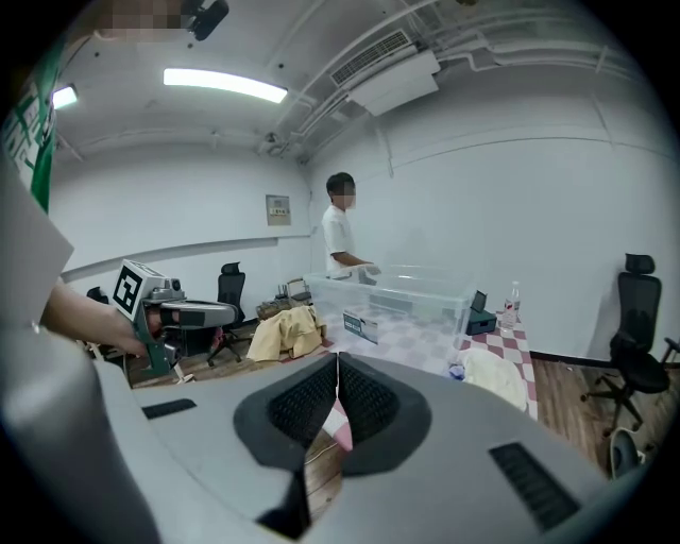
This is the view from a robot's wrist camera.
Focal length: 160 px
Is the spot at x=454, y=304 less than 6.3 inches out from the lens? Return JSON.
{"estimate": false}

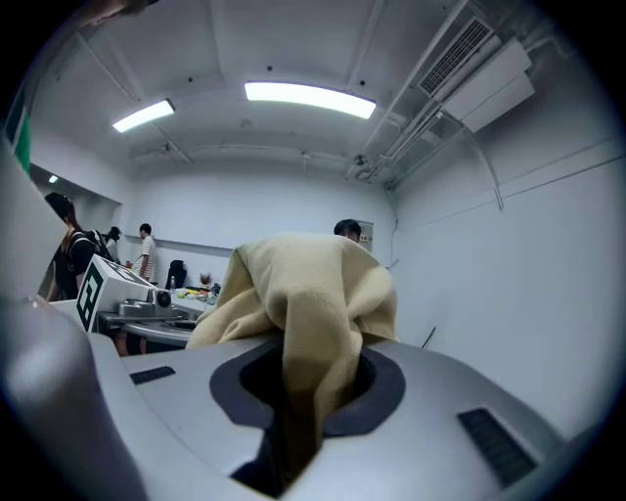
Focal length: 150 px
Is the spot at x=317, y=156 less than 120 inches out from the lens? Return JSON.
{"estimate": true}

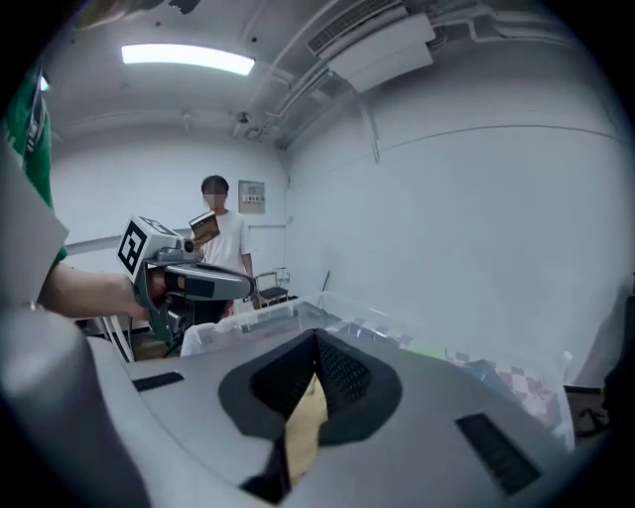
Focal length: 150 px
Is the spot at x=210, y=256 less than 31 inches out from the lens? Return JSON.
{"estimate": false}

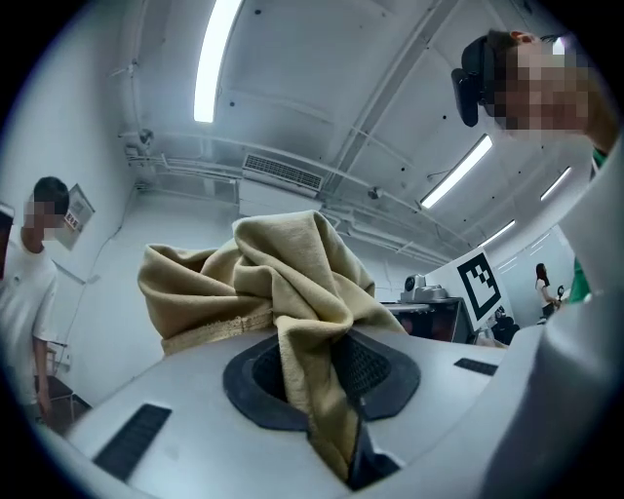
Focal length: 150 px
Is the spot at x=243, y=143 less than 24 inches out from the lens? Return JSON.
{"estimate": false}

